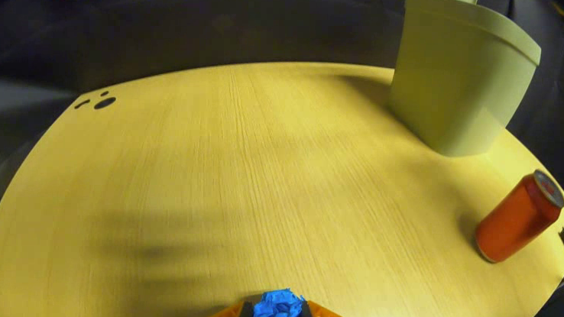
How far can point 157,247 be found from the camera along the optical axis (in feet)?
0.61

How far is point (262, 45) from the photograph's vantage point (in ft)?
1.69

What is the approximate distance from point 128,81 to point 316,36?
0.47 m

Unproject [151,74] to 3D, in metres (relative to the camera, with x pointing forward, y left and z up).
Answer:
(0.509, 0.309, 0.248)

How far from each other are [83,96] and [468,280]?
32.79 inches

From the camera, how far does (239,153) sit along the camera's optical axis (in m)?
0.30

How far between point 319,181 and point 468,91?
0.829 ft

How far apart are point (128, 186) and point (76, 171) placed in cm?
11.7

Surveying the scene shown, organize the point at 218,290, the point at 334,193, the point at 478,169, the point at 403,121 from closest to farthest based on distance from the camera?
the point at 218,290
the point at 334,193
the point at 478,169
the point at 403,121

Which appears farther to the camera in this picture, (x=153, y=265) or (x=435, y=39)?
(x=435, y=39)

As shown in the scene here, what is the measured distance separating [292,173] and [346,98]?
0.25m

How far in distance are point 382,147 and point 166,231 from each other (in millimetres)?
296

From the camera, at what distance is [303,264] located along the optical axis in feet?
0.61

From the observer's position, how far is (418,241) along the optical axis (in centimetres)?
20.6

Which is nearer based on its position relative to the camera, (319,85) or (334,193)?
(334,193)

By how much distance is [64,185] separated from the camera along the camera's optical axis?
0.775ft

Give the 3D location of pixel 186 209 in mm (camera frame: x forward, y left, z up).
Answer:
(223, 94, -55)

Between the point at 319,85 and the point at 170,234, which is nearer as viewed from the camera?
the point at 170,234

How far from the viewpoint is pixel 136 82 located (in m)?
0.50

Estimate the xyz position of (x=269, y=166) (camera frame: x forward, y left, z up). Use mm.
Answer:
(279, 14, -11)

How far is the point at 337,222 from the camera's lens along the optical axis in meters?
0.22

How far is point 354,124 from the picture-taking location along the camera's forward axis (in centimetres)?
37.2

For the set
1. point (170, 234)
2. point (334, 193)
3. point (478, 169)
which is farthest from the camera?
point (478, 169)
